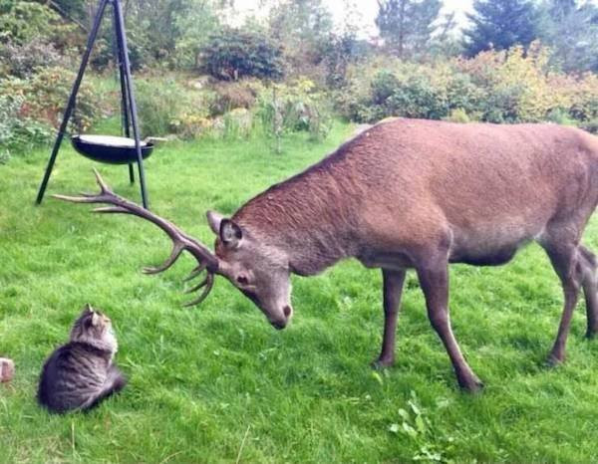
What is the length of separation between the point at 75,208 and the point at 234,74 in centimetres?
898

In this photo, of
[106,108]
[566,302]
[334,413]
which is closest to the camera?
[334,413]

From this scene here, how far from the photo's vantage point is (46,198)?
6.48 meters

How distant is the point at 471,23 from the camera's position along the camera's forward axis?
19.9 m

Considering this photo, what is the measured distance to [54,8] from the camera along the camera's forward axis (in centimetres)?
1529

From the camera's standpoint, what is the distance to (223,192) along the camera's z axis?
716cm

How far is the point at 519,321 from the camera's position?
4.18 meters

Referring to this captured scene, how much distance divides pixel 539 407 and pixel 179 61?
13669 millimetres

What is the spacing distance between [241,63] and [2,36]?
200 inches

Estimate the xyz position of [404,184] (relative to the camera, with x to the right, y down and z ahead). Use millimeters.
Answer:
(527, -237, 3180)

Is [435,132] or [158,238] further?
[158,238]

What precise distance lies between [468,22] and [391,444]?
64.2 ft

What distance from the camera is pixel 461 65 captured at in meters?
14.8

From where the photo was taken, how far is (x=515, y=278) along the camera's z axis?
4926 mm

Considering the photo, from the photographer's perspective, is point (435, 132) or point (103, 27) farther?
point (103, 27)

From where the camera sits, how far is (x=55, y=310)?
414 centimetres

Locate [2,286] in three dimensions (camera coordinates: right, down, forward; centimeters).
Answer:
(-209, 38, 448)

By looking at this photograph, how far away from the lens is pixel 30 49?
11.3 meters

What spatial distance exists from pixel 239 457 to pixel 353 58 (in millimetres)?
15106

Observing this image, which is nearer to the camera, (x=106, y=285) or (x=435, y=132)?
(x=435, y=132)

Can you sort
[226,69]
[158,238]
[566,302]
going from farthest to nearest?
[226,69] → [158,238] → [566,302]

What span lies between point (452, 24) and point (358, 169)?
20.5 m

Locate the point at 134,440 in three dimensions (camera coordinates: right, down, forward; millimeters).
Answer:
(-743, 940, 2857)
